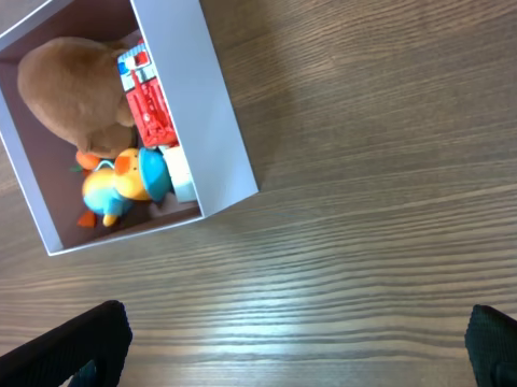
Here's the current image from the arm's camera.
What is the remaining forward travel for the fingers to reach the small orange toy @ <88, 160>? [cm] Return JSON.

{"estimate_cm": 25.1}

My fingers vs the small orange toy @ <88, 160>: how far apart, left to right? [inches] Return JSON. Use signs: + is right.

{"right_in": -8.2}

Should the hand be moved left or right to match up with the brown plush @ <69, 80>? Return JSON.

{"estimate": "left"}

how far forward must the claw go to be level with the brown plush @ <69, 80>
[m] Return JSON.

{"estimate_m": 0.221}

